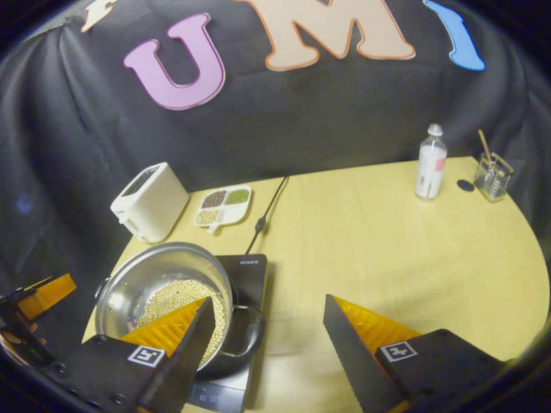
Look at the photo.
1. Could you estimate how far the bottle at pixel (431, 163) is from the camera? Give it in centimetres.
36.0 centimetres.
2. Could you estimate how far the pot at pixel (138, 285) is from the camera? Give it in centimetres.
30.9 centimetres.
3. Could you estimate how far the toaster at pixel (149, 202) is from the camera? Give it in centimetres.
50.5 centimetres.
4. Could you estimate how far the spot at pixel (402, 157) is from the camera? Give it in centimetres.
56.1 centimetres.
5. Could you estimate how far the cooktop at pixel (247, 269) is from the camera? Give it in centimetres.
36.3 centimetres.
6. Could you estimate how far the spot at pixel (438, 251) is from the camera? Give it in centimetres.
33.1 centimetres.
